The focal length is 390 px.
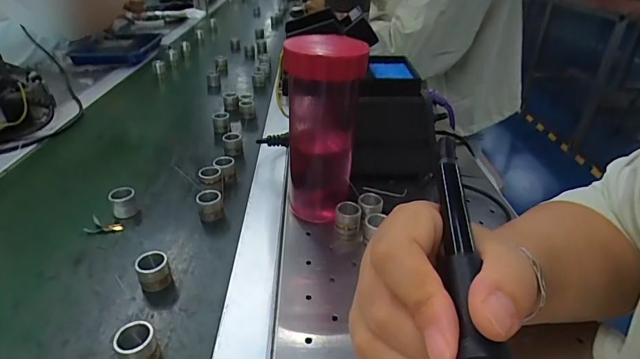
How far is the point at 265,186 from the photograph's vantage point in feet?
1.526

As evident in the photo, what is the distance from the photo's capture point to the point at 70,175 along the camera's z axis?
484 millimetres

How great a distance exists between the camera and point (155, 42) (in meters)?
1.218

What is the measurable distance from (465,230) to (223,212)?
27.2 cm

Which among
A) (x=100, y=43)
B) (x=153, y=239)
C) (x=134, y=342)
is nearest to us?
(x=134, y=342)

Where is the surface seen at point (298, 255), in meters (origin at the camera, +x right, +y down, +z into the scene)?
(-0.019, 0.069, 0.355)

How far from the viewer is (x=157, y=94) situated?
2.893 feet

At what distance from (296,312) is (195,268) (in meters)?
0.102

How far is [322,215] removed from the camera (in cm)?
40.3

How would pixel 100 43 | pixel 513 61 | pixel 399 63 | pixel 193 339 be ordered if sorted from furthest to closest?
pixel 100 43
pixel 513 61
pixel 399 63
pixel 193 339

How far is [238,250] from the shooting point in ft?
1.166

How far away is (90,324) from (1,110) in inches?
17.42

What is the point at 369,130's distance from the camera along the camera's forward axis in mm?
444

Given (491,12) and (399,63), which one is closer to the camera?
(399,63)

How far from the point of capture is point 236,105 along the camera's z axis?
699 mm

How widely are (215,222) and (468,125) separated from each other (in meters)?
0.752

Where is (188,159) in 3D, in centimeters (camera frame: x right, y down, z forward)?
(-17.1, -2.7, 50.9)

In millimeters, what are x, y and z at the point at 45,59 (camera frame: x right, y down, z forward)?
(-579, -255, 825)

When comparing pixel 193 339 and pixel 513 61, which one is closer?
pixel 193 339

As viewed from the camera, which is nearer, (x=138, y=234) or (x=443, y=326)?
(x=443, y=326)

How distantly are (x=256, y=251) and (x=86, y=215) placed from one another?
0.611 feet

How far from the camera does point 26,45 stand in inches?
31.60

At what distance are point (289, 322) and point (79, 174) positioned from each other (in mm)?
352
